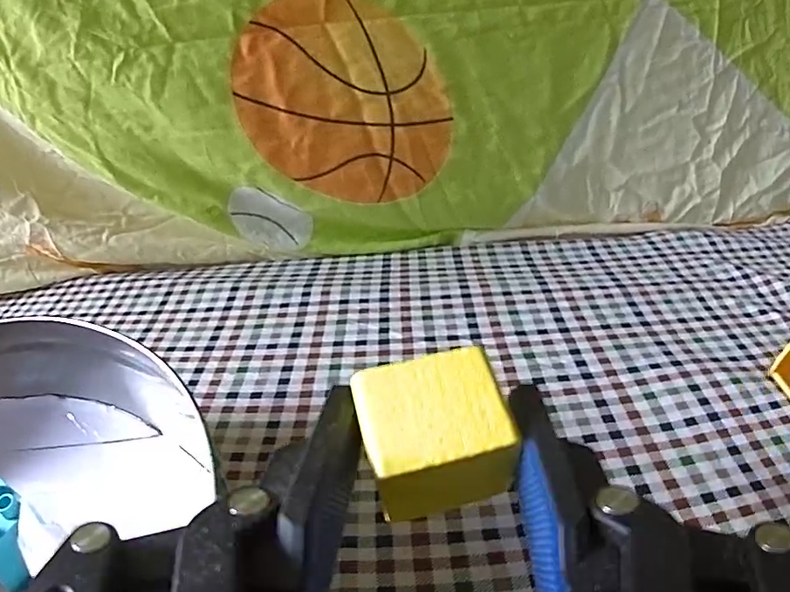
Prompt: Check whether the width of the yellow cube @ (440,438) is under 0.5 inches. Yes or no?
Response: No.

